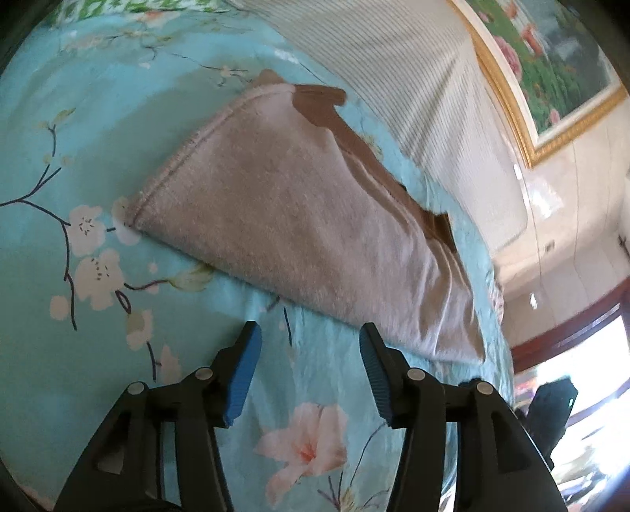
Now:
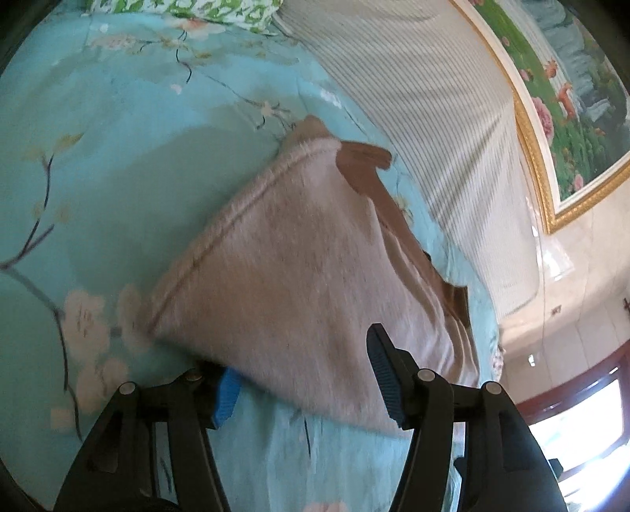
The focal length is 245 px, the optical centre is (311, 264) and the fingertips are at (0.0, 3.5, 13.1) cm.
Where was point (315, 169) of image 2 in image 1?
[270, 106]
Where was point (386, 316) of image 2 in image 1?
[350, 213]
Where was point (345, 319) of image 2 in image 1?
[309, 213]
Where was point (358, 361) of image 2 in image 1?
[326, 249]
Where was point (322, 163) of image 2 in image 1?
[276, 102]
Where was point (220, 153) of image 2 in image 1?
[188, 105]
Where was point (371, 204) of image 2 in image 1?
[329, 133]
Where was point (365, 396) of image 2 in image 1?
[338, 282]
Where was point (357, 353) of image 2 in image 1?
[326, 242]
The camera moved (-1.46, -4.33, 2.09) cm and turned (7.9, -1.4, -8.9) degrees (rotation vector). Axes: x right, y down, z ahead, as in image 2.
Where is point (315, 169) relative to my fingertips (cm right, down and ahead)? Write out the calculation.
Match in image 1: (270, 106)
Lens distortion: too large to triangulate
Depth ≈ 17.6 cm
Right of the camera ≈ 0.4 cm
Down from the camera ≈ -7.2 cm
Offset = (right, down, depth) − fingertips = (0.4, -7.2, 17.6) − (0.0, 3.5, 13.1) = (0.4, -10.7, 4.5) cm
If I closed now, would that point be between the fingertips? no
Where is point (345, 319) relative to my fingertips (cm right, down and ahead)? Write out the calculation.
Match in image 1: (309, 213)
Lens distortion: small
Without the rotation = (309, 213) rotated by (-7.9, 1.4, 8.9) degrees = (320, 248)
Disparity in y = 248 − 319 = -71 px
Pixels from centre = 248 − 264 = -16 px
Depth = (focal length × move down − pixels from centre × move ahead) ÷ disparity = (245 × (-4.33) − (-16) × 2.09) ÷ (-71) = (-1060.85 − (-33.44)) ÷ (-71) = -1027.41 ÷ (-71) = 14.5 cm
Right of the camera = (x − centre x) × depth ÷ focal length = (345 − 311) × 14.5 ÷ 245 = 2.0 cm
Down from the camera = (y − centre y) × depth ÷ focal length = (319 − 264) × 14.5 ÷ 245 = 3.3 cm
Offset = (right, down, depth) − fingertips = (2.0, 3.3, 14.5) − (0.0, 3.5, 13.1) = (2.0, -0.2, 1.4) cm
If I closed now, would that point be between the fingertips? maybe
